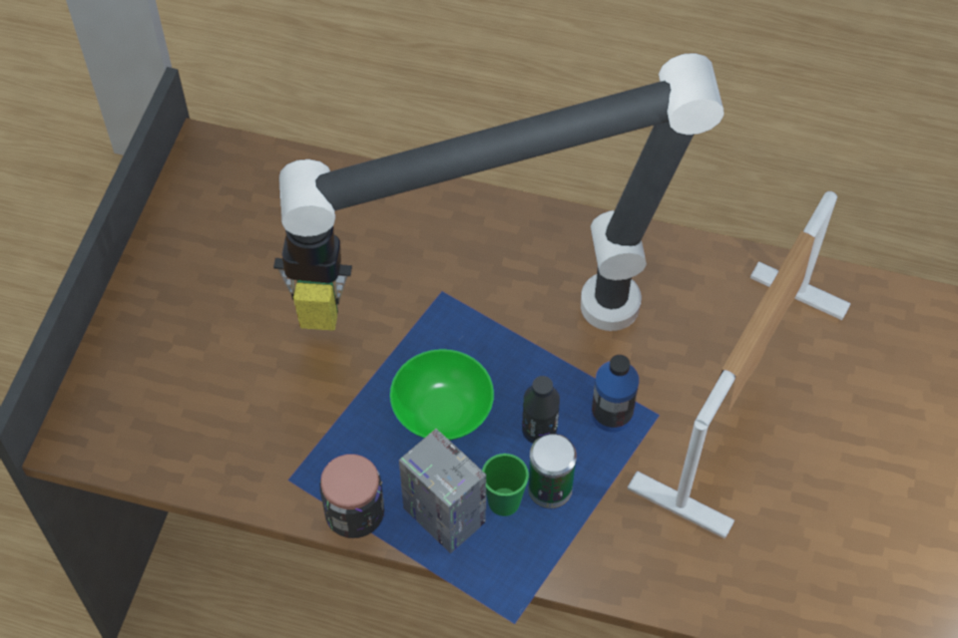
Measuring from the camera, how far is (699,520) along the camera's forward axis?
2310 mm

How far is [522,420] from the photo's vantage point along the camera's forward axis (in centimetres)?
237.3

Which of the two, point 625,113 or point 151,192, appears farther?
point 151,192

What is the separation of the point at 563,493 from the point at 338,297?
452mm

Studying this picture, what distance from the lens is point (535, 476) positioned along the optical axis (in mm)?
2260

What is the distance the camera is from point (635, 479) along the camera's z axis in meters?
2.35

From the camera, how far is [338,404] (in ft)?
7.96

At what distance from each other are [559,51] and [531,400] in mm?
1659

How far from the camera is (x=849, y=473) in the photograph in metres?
2.37

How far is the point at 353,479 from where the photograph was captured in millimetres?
2234

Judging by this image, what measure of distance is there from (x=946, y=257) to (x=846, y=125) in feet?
1.35

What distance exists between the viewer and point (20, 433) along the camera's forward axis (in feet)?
7.66

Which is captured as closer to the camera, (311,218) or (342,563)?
(311,218)

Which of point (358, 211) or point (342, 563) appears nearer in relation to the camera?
point (358, 211)

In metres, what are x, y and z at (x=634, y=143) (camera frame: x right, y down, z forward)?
(0.358, -0.406, 3.625)

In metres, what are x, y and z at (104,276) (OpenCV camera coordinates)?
(-0.600, -0.068, 2.518)

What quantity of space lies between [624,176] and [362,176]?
1.52 meters
